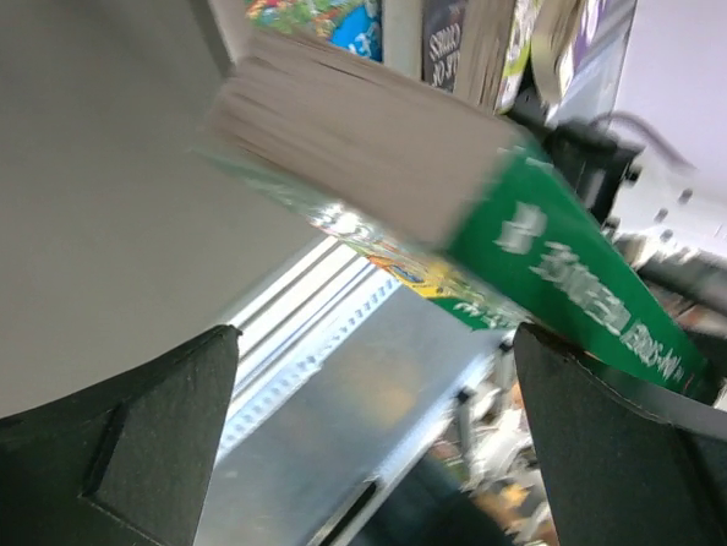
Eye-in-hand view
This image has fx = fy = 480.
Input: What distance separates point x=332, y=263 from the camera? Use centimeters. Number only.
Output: 41.5
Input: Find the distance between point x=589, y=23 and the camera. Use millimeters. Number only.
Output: 471
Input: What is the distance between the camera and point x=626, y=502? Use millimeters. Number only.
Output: 81
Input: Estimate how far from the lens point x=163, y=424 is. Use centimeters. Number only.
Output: 10.0
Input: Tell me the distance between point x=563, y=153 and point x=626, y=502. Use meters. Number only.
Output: 0.388
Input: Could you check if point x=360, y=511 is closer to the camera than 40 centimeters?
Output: no
